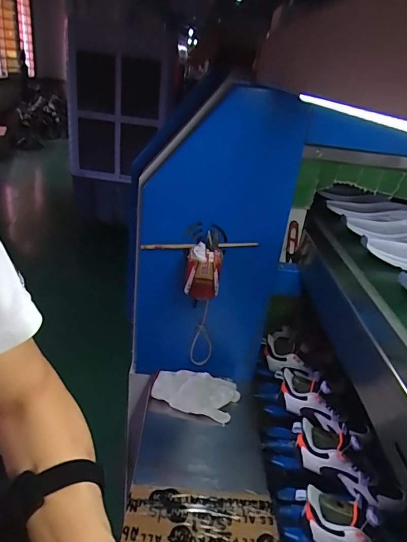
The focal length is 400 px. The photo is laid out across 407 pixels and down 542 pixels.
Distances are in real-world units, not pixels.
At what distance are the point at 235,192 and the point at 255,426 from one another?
1.882 ft

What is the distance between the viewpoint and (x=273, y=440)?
2.682ft

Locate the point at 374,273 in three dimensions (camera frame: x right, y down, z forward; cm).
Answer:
(29.2, 0.5, 67.7)

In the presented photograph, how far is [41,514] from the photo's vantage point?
0.31 meters

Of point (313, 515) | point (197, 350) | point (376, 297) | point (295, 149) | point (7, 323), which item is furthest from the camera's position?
point (197, 350)

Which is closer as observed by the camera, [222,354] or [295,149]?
[295,149]

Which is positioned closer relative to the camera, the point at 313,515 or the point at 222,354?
the point at 313,515

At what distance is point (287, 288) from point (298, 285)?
0.95 inches

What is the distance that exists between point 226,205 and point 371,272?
19.68 inches

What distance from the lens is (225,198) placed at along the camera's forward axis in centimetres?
107.2

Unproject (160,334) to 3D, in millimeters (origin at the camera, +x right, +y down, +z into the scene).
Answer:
(-96, 143, 890)

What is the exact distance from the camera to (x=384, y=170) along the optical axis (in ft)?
2.36

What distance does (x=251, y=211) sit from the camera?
1036 mm

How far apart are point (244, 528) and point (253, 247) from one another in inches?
18.69

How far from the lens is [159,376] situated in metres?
0.86

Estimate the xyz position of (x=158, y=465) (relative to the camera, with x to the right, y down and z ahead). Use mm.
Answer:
(-110, 471, 961)

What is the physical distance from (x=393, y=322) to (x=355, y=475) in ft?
1.18

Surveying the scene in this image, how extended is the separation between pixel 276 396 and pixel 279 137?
574 mm

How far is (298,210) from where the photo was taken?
773 mm

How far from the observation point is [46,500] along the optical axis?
12.46 inches

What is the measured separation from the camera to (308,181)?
0.74 meters

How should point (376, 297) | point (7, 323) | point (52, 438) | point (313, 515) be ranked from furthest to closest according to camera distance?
point (313, 515), point (376, 297), point (52, 438), point (7, 323)
